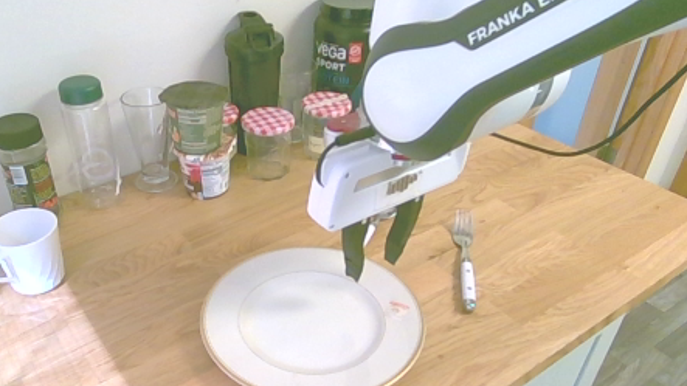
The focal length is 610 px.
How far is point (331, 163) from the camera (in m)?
0.566
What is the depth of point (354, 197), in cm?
59.1
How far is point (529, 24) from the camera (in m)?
0.355
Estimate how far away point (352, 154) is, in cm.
57.3
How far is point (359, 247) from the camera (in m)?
0.653
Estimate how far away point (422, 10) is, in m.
0.495
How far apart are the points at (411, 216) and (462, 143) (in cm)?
25.4
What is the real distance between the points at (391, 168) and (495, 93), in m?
0.222
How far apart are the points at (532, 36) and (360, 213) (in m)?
0.276
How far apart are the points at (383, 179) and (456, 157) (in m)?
0.106
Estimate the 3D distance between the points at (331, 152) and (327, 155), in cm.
0.4
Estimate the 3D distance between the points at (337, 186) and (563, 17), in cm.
25.8
